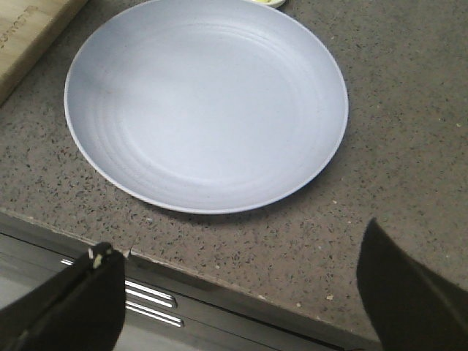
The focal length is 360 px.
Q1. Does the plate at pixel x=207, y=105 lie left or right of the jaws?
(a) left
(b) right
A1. (a)

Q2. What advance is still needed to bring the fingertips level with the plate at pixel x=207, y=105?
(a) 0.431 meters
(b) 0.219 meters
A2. (b)

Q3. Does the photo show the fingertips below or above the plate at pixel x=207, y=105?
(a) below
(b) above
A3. (a)

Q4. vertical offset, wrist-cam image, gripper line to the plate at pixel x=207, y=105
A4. 0.010 meters up

